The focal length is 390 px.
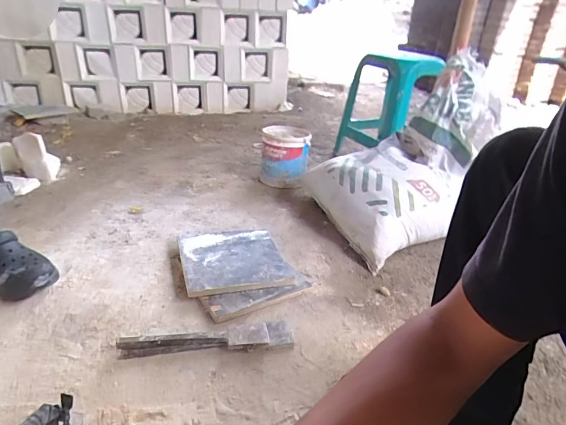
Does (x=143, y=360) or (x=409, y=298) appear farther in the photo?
(x=409, y=298)

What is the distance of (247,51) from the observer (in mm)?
2588

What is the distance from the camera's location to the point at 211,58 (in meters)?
2.285

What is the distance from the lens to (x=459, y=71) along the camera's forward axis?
43.54 inches

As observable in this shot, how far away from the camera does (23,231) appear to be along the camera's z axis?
3.280ft

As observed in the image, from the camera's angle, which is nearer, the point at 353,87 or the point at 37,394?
the point at 37,394

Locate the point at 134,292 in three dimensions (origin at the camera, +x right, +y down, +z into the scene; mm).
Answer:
(-324, 173, 860)

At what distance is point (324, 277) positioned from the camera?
1005 millimetres

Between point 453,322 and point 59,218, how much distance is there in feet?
3.463

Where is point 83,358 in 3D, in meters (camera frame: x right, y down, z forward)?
(-0.358, 0.262, 0.707)

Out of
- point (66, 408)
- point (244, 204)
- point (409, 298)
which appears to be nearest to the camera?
point (66, 408)

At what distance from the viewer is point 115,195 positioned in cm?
124.1

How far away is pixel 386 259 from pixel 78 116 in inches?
61.38

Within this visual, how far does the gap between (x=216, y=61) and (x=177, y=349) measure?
2091mm

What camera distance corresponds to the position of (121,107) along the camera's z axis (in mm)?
2056

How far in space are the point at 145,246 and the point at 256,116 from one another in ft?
5.432

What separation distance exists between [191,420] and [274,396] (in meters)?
0.140

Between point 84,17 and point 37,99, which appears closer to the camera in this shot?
point 84,17

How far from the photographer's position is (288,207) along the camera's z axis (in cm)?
128.2

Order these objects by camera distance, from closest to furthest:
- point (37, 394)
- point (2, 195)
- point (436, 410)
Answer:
point (436, 410)
point (37, 394)
point (2, 195)

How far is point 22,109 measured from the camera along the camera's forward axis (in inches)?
77.68

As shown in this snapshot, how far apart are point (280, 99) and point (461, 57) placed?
178.9 centimetres

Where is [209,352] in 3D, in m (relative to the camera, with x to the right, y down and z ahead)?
(-0.140, 0.264, 0.746)
